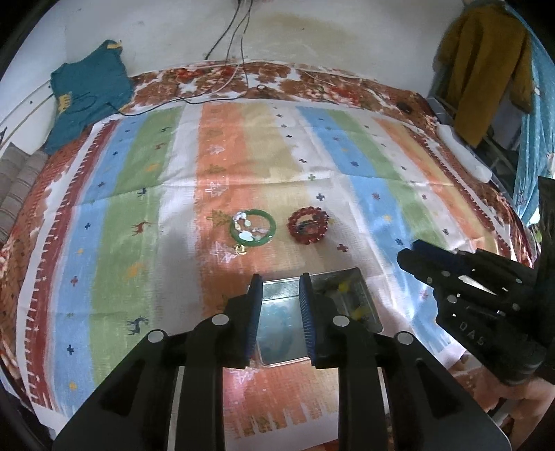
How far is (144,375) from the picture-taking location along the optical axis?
1.75 inches

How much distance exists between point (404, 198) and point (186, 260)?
0.482m

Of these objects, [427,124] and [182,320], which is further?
[427,124]

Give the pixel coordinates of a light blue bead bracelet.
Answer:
[278, 323]

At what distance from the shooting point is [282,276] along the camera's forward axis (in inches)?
11.64

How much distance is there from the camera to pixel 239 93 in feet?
2.089

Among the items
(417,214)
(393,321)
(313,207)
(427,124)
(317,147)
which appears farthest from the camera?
(427,124)

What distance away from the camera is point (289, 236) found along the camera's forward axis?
337 mm

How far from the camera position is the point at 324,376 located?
211mm

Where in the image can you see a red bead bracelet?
(308, 226)

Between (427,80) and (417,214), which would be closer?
(417,214)

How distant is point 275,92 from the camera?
2.246ft

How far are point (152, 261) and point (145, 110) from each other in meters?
0.578

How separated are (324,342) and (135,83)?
3.448 ft

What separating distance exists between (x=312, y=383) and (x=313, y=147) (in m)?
0.486

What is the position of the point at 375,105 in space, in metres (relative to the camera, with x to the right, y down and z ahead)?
(0.430, -0.569, 0.793)

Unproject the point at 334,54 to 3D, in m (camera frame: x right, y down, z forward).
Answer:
(0.263, -0.860, 0.764)

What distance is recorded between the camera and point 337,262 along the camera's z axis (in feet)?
1.047

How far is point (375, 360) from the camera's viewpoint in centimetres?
6.1

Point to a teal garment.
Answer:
(87, 94)

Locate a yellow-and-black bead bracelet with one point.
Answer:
(350, 298)
